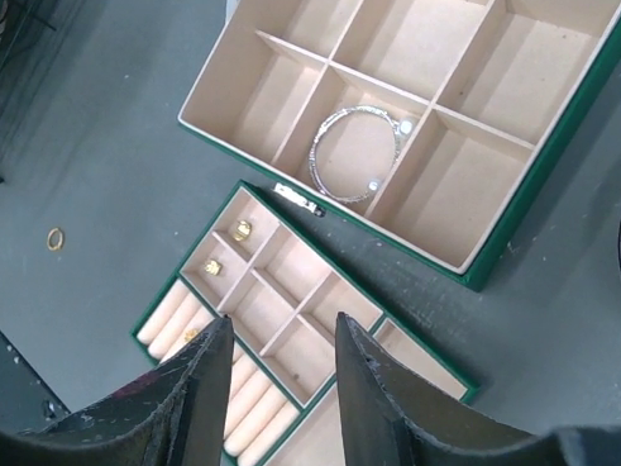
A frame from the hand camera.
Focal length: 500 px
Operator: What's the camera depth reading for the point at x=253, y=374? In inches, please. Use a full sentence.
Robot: From where the picture was taken, the point at x=253, y=374 is about 13.4 inches away.
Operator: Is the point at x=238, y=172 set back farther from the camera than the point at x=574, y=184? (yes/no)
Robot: Yes
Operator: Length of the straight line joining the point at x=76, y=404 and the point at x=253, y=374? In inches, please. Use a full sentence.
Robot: The Euclidean distance from the point at x=76, y=404 to the point at x=253, y=374 measures 7.9 inches.
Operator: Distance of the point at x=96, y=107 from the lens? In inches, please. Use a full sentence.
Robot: The distance between the camera and the point at x=96, y=107 comes out to 19.0 inches.
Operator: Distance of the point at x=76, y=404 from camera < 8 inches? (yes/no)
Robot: No
